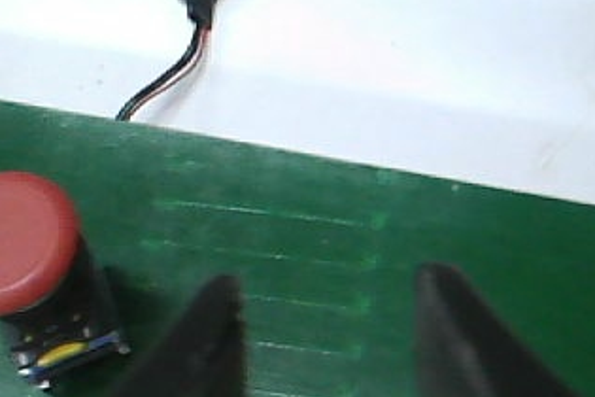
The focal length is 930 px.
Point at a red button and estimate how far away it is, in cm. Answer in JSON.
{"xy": [0, 241], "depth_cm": 23.7}
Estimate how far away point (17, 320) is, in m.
0.254
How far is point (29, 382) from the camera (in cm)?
28.3
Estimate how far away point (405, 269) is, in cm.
30.5
